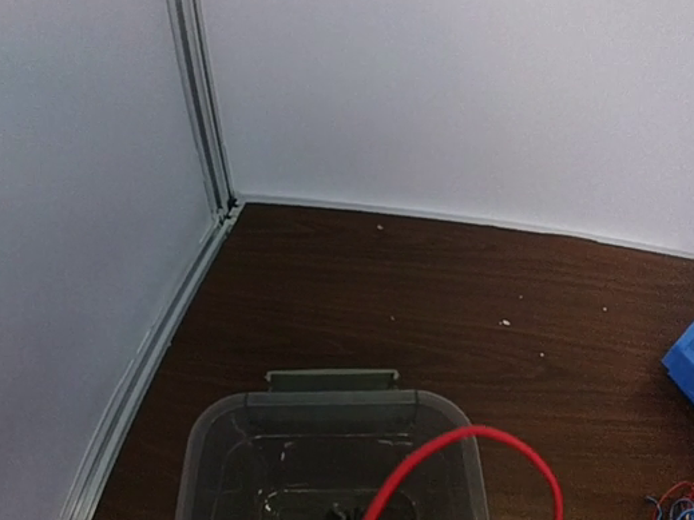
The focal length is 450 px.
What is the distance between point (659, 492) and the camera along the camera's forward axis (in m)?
0.312

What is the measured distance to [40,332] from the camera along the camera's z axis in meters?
0.334

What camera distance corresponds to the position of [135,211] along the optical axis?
1.554 feet

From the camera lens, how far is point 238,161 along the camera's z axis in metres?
0.649

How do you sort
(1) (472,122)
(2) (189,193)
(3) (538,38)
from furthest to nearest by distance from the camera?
(2) (189,193)
(1) (472,122)
(3) (538,38)

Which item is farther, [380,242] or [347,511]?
[380,242]

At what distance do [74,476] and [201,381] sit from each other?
0.171 metres

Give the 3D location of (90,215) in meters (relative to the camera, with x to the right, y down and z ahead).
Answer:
(-0.252, -0.047, 0.395)

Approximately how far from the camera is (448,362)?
437 millimetres

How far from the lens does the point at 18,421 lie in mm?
299

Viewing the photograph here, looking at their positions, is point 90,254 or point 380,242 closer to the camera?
point 90,254

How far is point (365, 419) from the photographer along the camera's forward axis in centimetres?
27.2

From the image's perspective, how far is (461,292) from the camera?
0.511 m

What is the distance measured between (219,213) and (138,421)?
35.6 cm

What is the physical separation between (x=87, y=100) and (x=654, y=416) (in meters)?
0.648

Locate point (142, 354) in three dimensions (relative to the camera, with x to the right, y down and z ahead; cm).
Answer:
(-23.6, 10.6, 47.4)

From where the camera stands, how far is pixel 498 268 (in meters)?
0.540

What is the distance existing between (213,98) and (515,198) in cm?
44.2

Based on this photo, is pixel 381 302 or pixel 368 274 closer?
pixel 381 302

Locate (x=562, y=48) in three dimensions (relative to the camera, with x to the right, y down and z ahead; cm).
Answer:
(25.2, -25.4, 45.5)

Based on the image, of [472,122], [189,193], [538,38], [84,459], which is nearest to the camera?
[84,459]

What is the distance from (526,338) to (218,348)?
33.0 cm

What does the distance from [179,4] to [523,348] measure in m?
0.569
